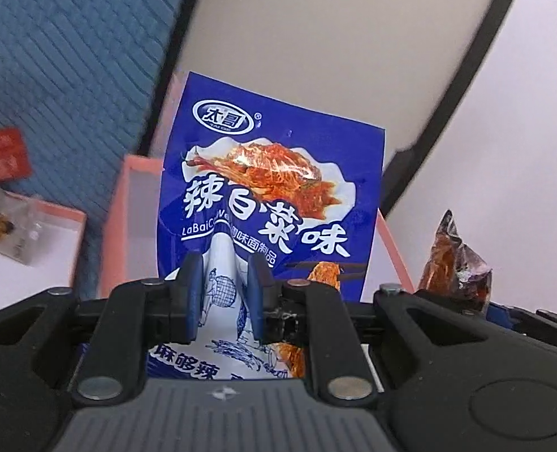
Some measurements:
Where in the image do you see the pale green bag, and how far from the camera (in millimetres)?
pale green bag not found
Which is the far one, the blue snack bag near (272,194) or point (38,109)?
point (38,109)
